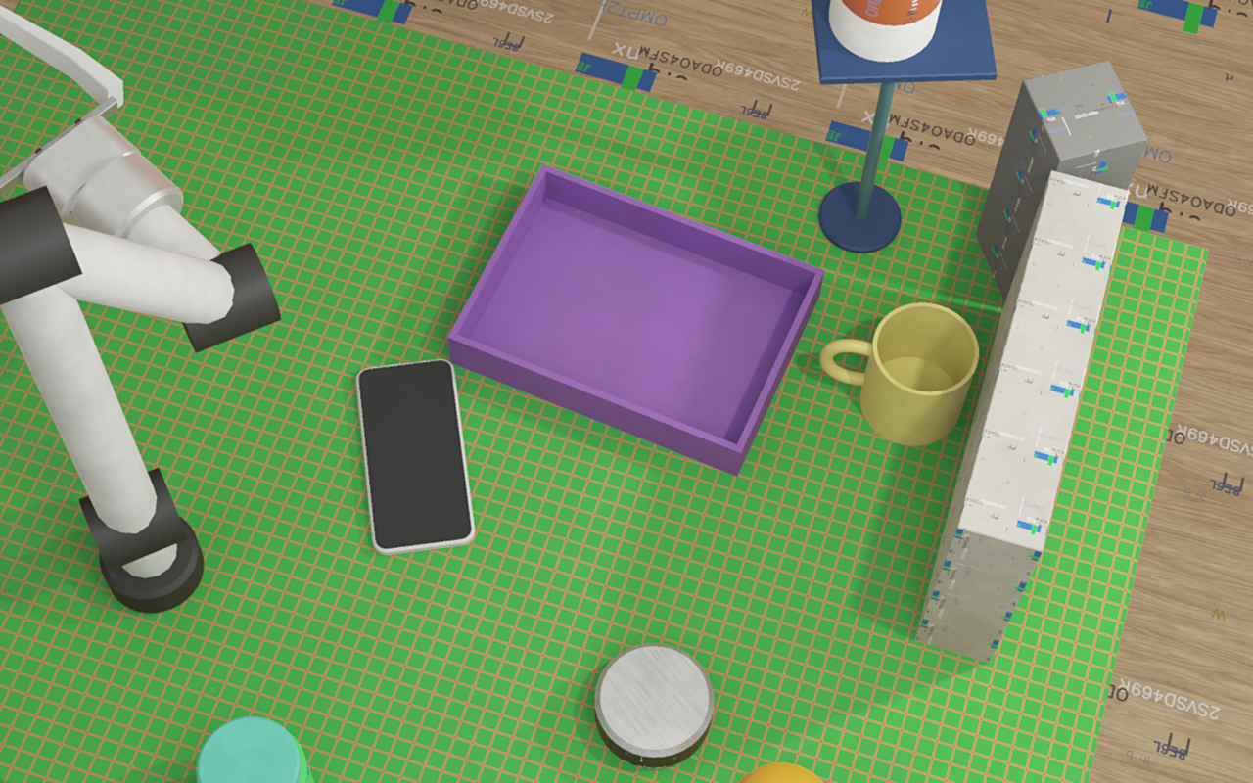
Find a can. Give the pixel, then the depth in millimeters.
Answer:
(653, 706), 1513 millimeters

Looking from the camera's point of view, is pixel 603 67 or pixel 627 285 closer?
pixel 627 285

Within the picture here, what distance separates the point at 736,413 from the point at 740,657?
0.655 feet

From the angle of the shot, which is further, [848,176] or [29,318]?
[848,176]

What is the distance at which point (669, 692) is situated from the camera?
1.518 m

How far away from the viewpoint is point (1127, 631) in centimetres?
260.1

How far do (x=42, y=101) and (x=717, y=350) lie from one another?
606mm

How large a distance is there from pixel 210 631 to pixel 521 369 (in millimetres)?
304

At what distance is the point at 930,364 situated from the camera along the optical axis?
1.682 meters

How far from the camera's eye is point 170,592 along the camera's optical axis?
1.551m

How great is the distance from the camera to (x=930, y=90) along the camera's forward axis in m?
2.974

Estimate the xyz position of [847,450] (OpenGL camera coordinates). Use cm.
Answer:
(17.0, -4.6, -165.0)

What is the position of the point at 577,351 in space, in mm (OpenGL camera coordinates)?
(-39, 31, -1682)

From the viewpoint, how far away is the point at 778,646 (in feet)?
5.161

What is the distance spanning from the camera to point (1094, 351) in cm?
169.5

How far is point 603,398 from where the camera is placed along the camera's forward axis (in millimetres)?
1620

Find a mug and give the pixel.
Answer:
[917, 363]

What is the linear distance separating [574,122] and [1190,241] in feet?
4.406

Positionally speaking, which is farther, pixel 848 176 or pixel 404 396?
pixel 848 176
